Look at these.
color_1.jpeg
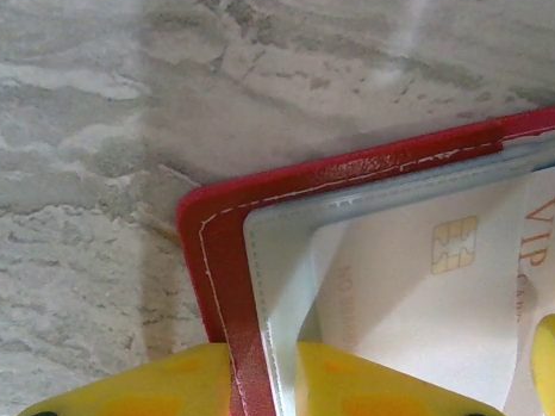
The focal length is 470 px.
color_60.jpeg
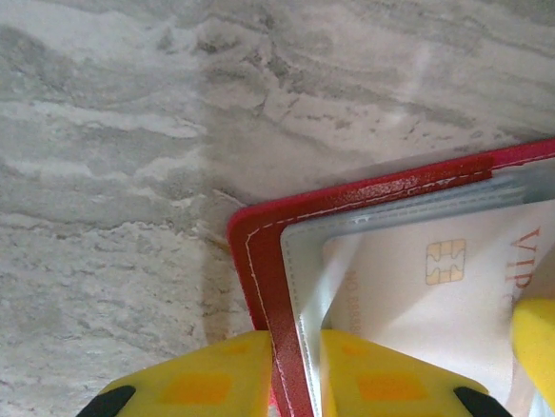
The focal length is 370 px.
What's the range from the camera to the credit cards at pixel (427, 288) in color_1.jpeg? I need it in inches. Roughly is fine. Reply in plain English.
Maybe 4 inches.

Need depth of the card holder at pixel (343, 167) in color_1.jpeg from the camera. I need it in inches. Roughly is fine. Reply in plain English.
That's 3 inches.

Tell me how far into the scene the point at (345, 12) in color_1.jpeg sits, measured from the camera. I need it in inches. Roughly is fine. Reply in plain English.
3 inches, roughly.

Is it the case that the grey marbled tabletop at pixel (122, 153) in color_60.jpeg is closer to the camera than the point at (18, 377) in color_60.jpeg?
yep

